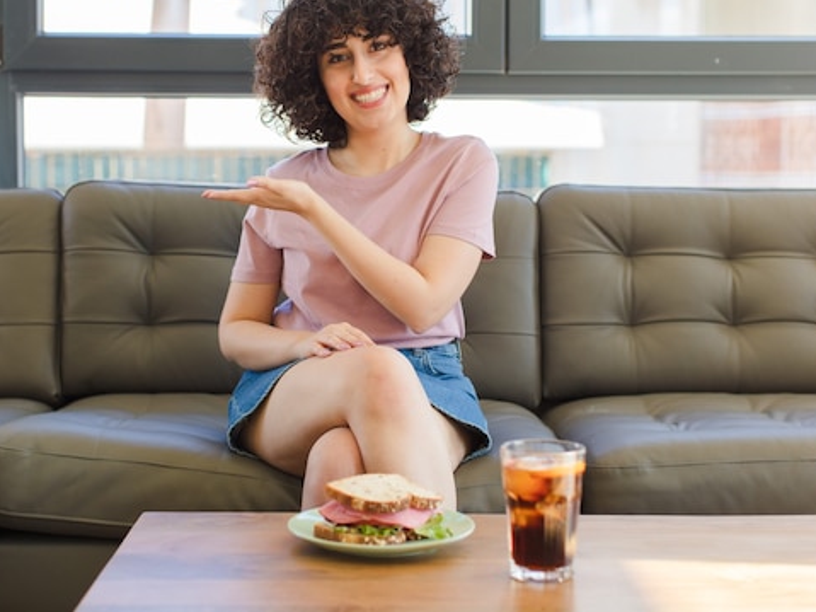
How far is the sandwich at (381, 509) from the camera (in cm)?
146.8
